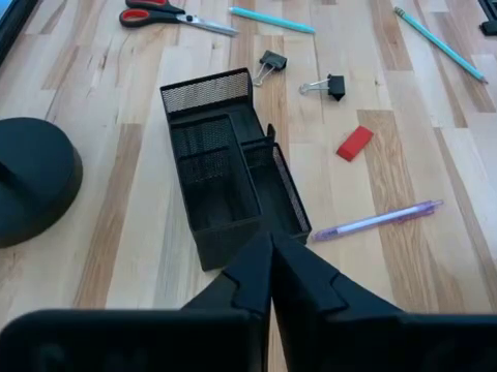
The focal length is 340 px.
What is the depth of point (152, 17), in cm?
50.9
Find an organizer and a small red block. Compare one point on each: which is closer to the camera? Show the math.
Organizer: at (237, 160), depth ≈ 32.8 cm
Small red block: at (359, 137), depth ≈ 39.5 cm
Comparison: 32.8 < 39.5
Answer: organizer
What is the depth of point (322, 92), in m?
0.439
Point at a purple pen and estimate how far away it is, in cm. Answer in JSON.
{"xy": [424, 208], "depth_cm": 35.0}
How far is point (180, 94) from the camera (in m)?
0.392
